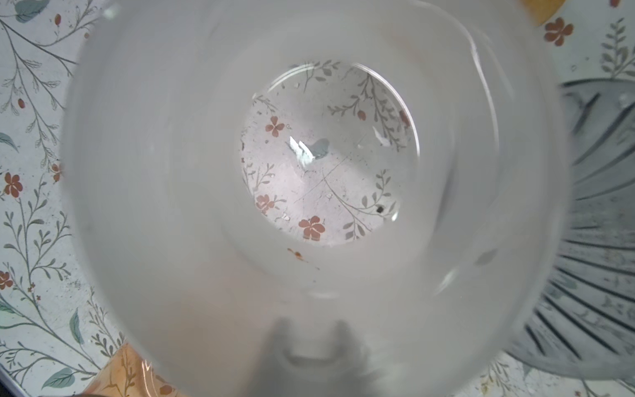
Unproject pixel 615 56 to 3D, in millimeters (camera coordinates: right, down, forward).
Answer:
(191, -85, 177)

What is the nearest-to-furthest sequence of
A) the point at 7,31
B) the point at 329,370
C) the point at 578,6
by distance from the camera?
the point at 329,370, the point at 578,6, the point at 7,31

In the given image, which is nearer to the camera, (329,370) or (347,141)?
(329,370)

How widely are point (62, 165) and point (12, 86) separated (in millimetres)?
79

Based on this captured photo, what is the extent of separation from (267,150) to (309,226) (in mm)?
61

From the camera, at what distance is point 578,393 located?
7.73 inches

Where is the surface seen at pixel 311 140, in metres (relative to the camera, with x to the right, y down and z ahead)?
(-0.005, -0.040, 0.202)

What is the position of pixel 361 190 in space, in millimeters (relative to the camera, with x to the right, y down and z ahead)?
(31, -6, 201)

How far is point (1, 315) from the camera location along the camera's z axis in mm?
242

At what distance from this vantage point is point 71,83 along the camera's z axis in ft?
0.72

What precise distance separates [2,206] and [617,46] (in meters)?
0.47

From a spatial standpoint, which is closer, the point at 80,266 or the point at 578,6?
the point at 578,6

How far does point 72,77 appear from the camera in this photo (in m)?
0.22

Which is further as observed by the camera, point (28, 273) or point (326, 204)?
point (28, 273)

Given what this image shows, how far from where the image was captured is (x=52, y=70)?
21.9cm

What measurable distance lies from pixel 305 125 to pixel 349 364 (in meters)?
0.15

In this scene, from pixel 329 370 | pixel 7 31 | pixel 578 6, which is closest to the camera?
pixel 329 370

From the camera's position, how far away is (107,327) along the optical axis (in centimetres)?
23.2

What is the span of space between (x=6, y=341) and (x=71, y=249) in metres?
0.10

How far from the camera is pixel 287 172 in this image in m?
0.21

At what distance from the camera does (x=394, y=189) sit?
198mm

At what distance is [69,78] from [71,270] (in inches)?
5.83

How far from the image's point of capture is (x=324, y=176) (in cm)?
20.3
